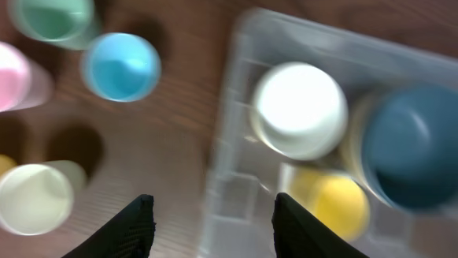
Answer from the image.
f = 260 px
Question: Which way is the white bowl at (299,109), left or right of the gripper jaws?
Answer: Right

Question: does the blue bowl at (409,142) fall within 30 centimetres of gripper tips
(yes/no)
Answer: No

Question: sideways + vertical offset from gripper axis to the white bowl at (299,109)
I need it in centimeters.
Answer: 13.3 centimetres right, 8.2 centimetres down

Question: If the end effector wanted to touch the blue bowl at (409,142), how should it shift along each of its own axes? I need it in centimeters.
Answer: 31.2 centimetres right, 13.6 centimetres down, 26.3 centimetres forward

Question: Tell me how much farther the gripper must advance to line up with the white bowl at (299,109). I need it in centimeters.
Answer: About 26.8 centimetres

